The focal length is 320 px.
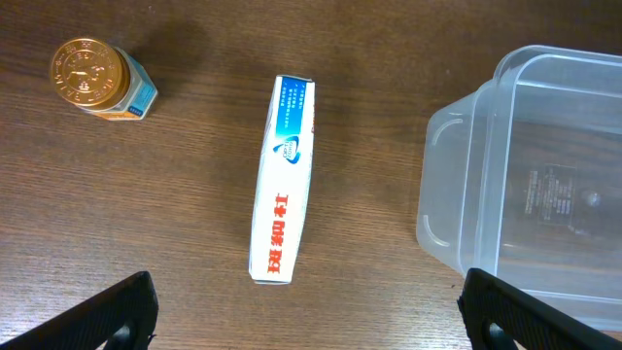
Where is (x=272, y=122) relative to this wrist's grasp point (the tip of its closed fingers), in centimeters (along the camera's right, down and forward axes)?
(-2.2, -6.5, 8.9)

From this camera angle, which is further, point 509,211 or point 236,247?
point 509,211

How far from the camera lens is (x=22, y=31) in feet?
0.718

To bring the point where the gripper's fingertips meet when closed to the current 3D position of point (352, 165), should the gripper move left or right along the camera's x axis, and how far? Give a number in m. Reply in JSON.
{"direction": "right", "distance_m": 0.032}

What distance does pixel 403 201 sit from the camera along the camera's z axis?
245 mm

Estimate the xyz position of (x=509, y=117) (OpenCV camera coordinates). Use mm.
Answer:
(95, -28, 150)

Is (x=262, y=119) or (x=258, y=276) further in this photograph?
(x=262, y=119)

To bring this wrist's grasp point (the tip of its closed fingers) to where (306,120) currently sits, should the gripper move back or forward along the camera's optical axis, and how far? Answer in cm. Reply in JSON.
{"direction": "forward", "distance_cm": 9.2}

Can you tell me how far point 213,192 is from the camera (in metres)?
0.230

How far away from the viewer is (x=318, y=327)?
0.238 meters

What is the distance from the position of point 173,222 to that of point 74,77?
108 millimetres

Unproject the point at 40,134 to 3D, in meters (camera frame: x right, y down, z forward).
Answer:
(-0.191, -0.029, 0.219)

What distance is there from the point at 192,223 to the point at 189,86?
0.100m

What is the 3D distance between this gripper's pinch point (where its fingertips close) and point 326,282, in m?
0.151

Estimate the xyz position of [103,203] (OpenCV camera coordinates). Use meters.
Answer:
(-0.149, 0.019, 0.223)

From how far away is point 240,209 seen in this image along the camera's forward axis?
232 millimetres

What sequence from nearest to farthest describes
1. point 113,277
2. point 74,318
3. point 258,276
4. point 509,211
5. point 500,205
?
point 74,318
point 500,205
point 258,276
point 113,277
point 509,211

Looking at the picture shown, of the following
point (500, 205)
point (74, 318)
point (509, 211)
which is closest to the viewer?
point (74, 318)

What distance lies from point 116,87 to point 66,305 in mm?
161

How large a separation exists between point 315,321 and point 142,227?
0.145m

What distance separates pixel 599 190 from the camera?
0.260 metres

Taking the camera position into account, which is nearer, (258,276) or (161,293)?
(258,276)

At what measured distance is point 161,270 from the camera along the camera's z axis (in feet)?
0.744

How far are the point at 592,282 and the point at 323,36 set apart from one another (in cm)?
29.8

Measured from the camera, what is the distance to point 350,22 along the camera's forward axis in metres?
0.241

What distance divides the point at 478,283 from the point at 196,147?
0.200 m

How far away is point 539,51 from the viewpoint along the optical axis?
147 millimetres
